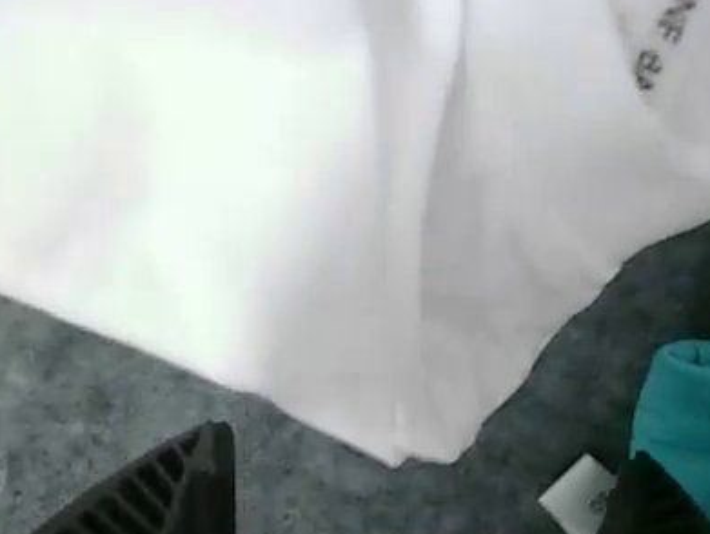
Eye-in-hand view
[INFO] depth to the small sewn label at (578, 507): 0.17 m
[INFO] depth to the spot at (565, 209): 0.14 m
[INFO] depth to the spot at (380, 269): 0.15 m
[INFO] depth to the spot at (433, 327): 0.15 m
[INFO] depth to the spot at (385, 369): 0.15 m
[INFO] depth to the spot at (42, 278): 0.15 m
